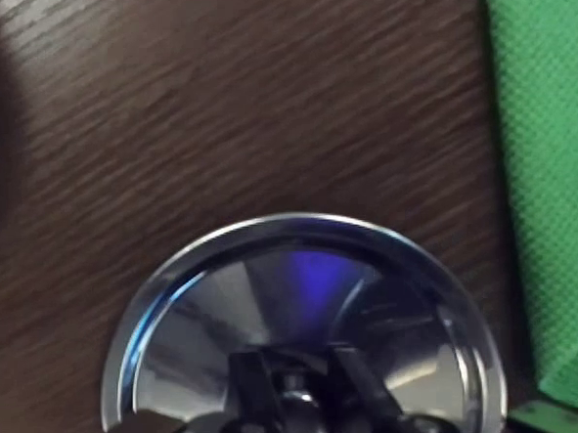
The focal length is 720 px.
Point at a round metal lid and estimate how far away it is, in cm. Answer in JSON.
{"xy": [291, 279], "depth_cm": 16.8}
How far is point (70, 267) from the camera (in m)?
0.178
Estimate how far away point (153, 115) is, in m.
0.167
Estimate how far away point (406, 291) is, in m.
0.167
